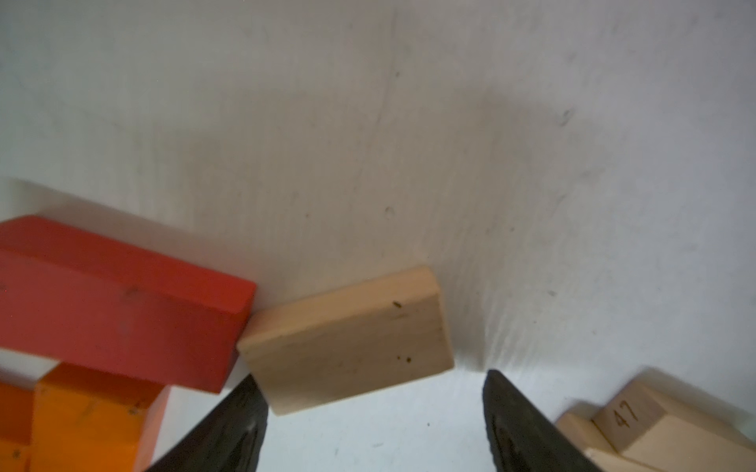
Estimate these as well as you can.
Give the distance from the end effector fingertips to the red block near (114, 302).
Around 8.0 centimeters
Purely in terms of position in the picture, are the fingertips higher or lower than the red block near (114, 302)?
Lower
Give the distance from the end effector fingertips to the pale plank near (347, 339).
Around 3.2 centimeters
